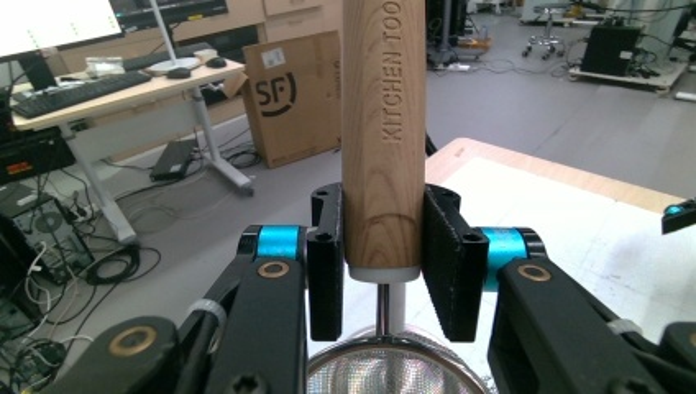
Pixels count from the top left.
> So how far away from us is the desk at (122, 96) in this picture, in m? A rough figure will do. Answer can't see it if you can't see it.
1.3
